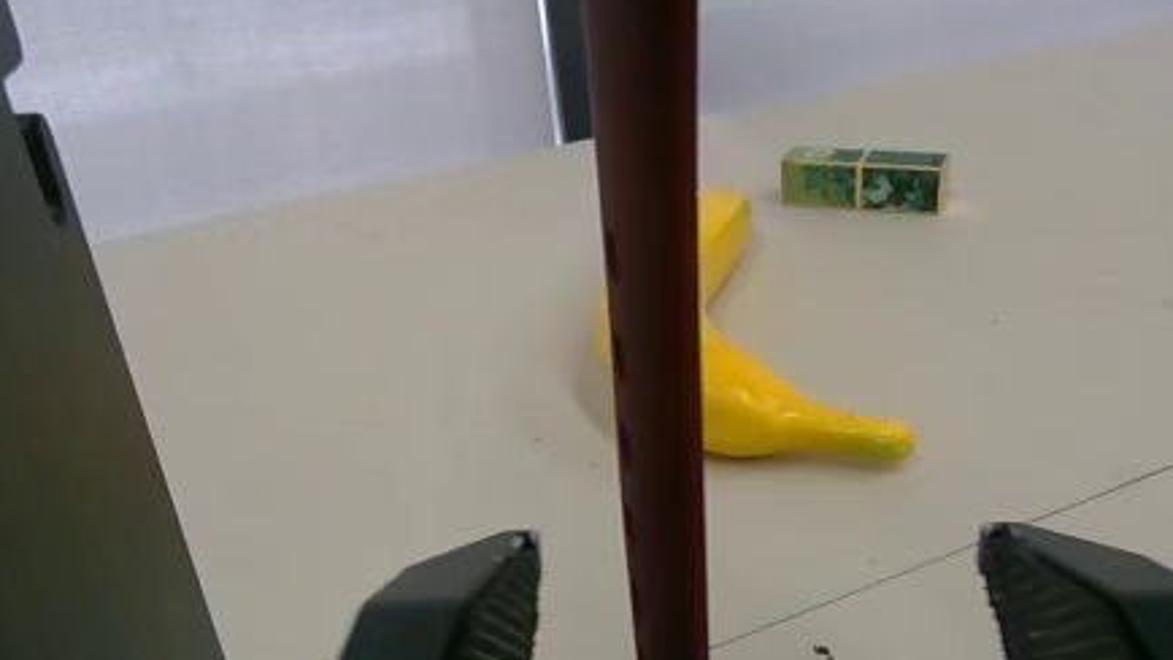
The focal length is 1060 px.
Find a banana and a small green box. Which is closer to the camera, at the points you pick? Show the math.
Banana: pixel (755, 412), depth: about 29.1 cm
Small green box: pixel (822, 177), depth: about 47.2 cm
Compare the depths: 29.1 < 47.2
Answer: banana
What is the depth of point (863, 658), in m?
0.233
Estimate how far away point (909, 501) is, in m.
0.281
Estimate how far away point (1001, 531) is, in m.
0.095
